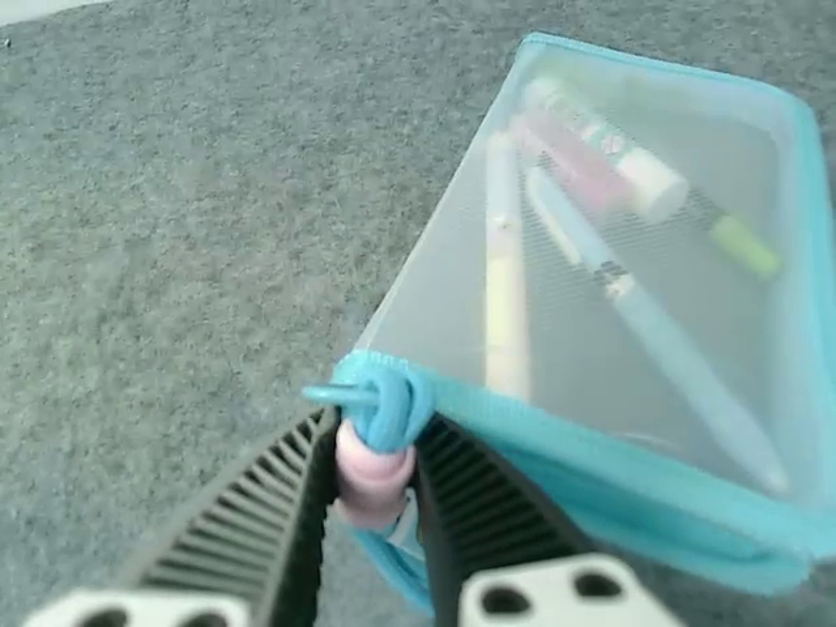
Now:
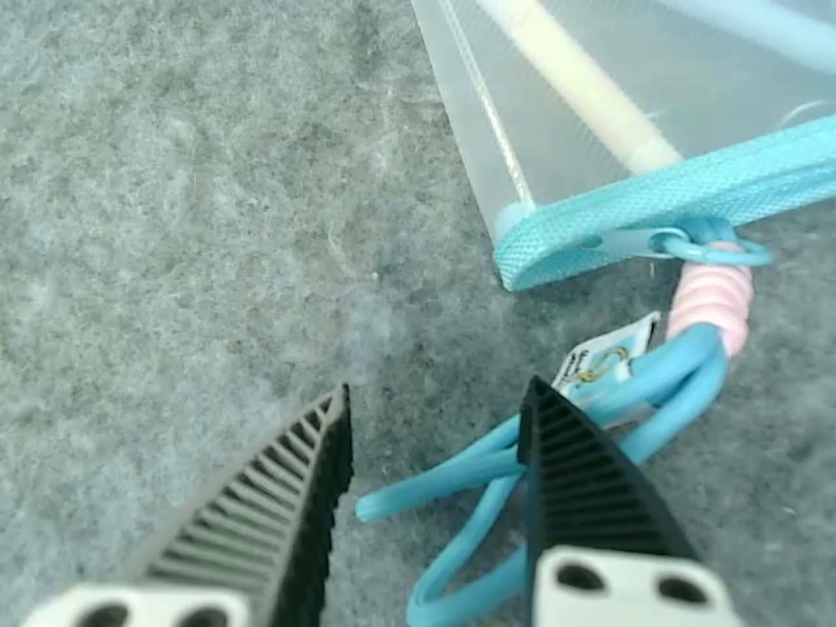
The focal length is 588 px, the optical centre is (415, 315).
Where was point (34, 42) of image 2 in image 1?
[279, 252]
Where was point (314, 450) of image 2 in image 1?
on the gripper
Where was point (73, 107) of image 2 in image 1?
[303, 308]
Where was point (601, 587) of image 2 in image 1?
on the gripper
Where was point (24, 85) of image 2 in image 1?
[266, 284]
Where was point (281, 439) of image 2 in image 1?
on the gripper
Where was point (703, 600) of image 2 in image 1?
on the gripper
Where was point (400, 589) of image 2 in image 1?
out of view
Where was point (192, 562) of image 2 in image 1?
on the gripper
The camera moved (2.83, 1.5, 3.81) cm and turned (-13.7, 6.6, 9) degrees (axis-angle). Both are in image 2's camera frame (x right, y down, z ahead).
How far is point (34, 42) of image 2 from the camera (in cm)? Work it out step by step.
Match in image 1: (279, 252)
Lens distortion: small
Without the rotation = (279, 252) rotated by (13.7, -6.6, -9) degrees = (175, 129)
Shift in x = 175 - 34 = 141 px
Pixels from centre = 175 - 415 = -240 px
Depth = (focal length * move right - pixels from centre * move ahead) / shift = (588 * 2.83 - (-240) * 3.81) / 141 = (1664.04 - (-914.4)) / 141 = 2578.44 / 141 = 18.3 cm
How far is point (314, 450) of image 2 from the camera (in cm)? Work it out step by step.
Match in image 1: it moves with the camera, so can't triangulate
Depth by eye ~ 10.6 cm
